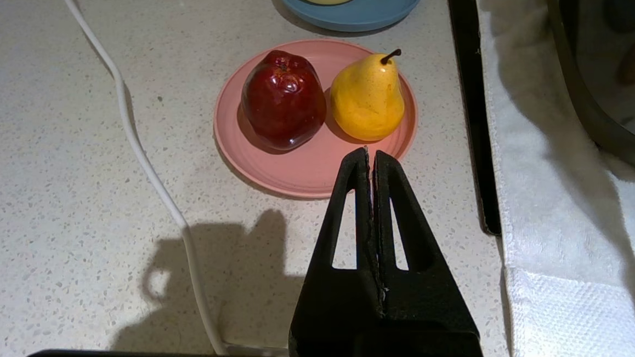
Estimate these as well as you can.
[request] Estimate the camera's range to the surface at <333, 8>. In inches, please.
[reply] I'd estimate 18.3 in.
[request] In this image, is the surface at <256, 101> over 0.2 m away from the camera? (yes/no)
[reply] Yes.
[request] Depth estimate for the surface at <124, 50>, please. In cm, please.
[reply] About 43.8 cm from the camera.
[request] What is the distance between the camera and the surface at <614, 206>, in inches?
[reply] 12.1 in, roughly.
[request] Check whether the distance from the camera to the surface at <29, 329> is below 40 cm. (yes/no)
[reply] Yes.
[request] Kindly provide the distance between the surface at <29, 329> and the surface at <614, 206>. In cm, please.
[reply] roughly 50.1 cm
